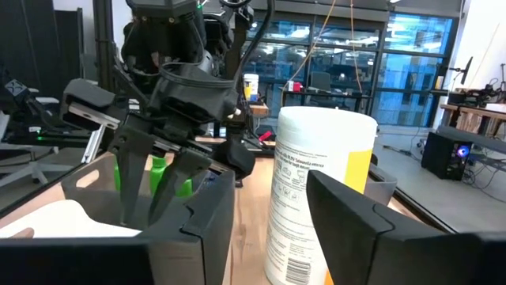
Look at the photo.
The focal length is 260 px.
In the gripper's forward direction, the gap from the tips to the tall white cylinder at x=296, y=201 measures 5.3 in.
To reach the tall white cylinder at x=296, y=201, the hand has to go right.
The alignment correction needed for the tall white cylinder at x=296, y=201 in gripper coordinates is 1.4 in right and 3.8 in down.
